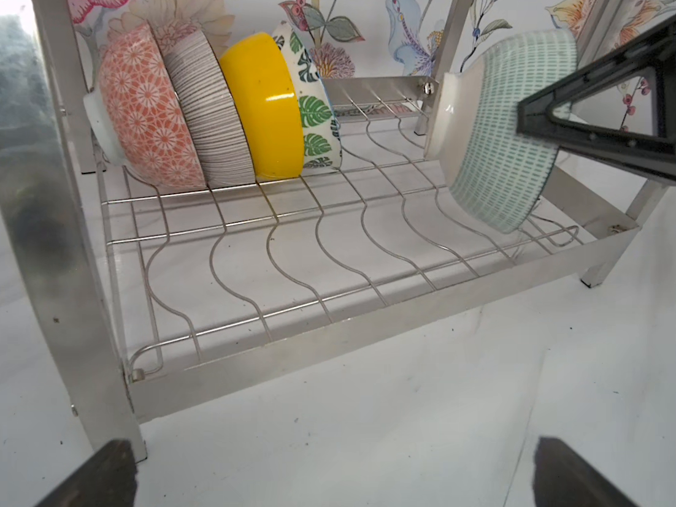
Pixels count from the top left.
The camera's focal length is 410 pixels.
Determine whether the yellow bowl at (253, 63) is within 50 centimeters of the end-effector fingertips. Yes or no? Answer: Yes
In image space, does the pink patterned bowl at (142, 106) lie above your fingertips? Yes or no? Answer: Yes
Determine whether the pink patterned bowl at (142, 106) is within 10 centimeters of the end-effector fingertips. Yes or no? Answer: No
